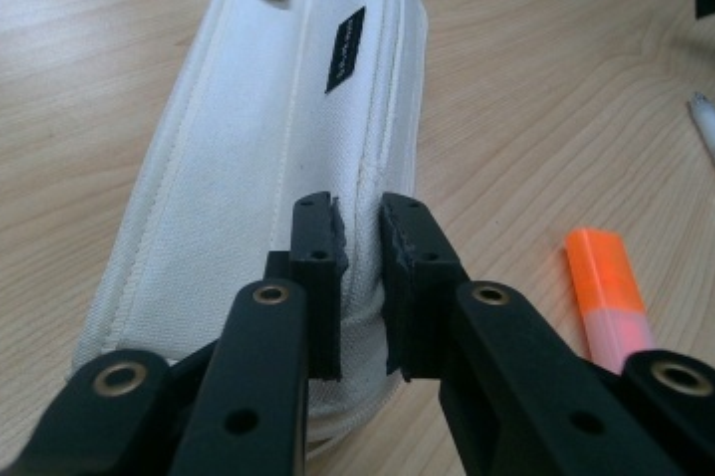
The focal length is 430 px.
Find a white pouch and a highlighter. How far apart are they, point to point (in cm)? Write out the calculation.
White pouch: pixel (200, 226), depth ≈ 16.6 cm
Highlighter: pixel (612, 305), depth ≈ 17.3 cm
Offset across the image ≈ 16.7 cm
Depth offset = 17.3 − 16.6 = 0.7 cm
Distance = √(offset across the image² + depth offset²) = √(16.7² + 0.7²) = 16.7 cm
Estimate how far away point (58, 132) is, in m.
0.187
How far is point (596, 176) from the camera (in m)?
0.238
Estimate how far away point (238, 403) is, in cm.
5.3
